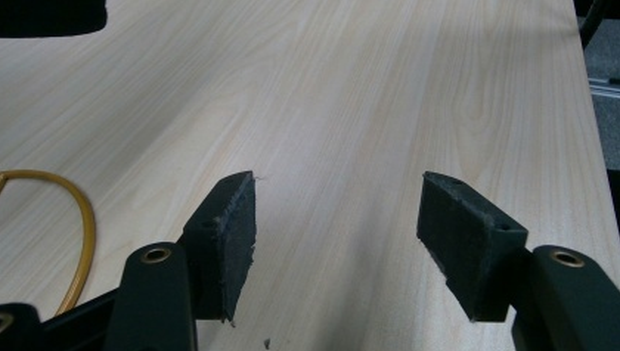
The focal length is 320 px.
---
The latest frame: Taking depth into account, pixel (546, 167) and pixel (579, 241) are 4.7 cm apart.
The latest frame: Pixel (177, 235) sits 17.8 cm from the camera.
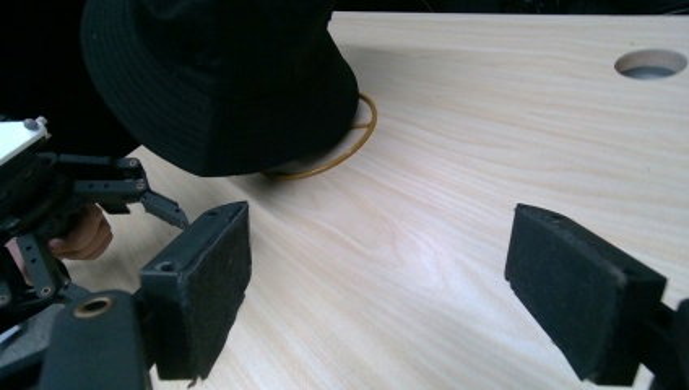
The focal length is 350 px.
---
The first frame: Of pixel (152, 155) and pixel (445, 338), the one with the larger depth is pixel (152, 155).
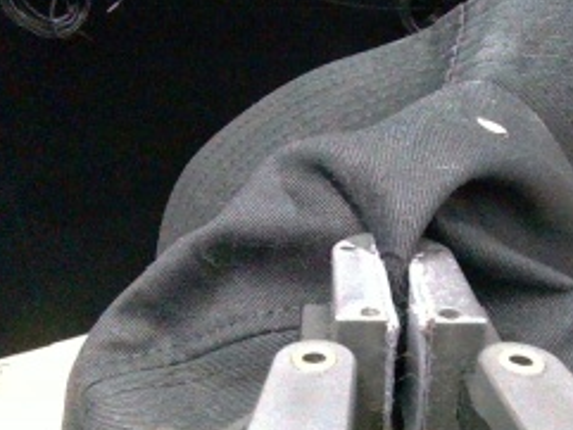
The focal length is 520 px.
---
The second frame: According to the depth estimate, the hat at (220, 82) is 27.0 cm from the camera.
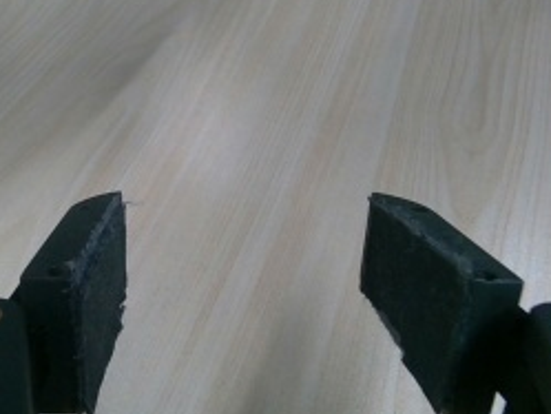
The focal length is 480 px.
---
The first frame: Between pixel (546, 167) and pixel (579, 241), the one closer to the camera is pixel (579, 241).
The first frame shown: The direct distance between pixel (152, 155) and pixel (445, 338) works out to 20.1 cm.
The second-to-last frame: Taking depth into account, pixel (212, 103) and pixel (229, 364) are 112.6 cm apart.
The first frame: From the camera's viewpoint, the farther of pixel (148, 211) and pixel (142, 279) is pixel (148, 211).
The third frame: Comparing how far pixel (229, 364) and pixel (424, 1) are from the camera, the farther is pixel (424, 1).
